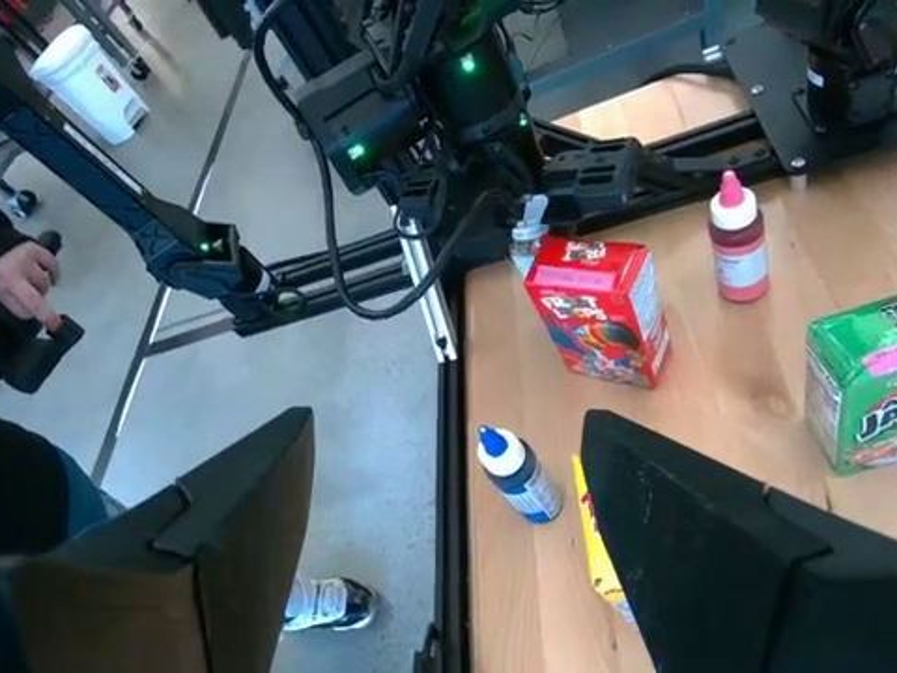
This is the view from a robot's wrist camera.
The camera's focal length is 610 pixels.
Is the blue-capped bottle at 514,470 in the direction the gripper goes when it moves right in the camera image?
Yes
In Hebrew reading order, which of the blue-capped bottle at 514,470 or the pink-capped bottle at 739,221 would be read last?
The blue-capped bottle
To centre the red carton at 593,277 in a zoomed-in view, which direction should the view window pan, right or left?
Right
